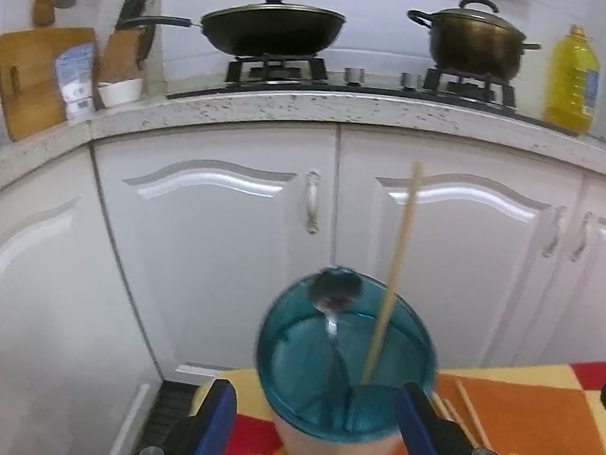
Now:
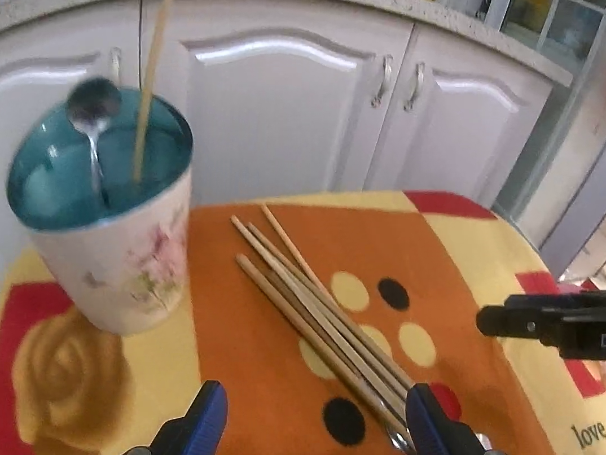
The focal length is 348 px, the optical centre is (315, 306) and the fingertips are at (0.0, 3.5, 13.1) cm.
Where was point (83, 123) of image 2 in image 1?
[324, 306]
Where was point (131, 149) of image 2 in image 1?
[365, 336]
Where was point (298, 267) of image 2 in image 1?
[482, 446]
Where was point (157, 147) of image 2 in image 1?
[394, 344]
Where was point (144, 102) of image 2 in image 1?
[390, 302]
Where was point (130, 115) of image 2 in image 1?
[367, 303]
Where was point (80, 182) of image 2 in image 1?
[309, 350]
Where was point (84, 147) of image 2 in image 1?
[319, 322]
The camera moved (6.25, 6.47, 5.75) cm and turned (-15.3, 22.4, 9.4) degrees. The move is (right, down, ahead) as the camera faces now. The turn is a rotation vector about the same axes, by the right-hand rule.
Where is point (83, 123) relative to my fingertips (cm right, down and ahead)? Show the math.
Match in image 1: (324, 306)
Lens distortion: too large to triangulate
Depth by eye ≈ 17.4 cm
Right of the camera ≈ -15.8 cm
Down from the camera ≈ -12.5 cm
From the fingertips = (right, down, depth) - fingertips = (-15.8, -12.5, 17.4) - (0.0, 3.5, 13.1) = (-15.8, -16.0, 4.3) cm
Between the fingers? no
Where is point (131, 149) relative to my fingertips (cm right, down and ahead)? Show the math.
Match in image 1: (365, 336)
Lens distortion: too large to triangulate
Depth by eye ≈ 20.6 cm
Right of the camera ≈ -13.1 cm
Down from the camera ≈ -11.2 cm
From the fingertips = (right, down, depth) - fingertips = (-13.1, -11.2, 20.6) - (0.0, 3.5, 13.1) = (-13.1, -14.7, 7.5) cm
Between the fingers? no
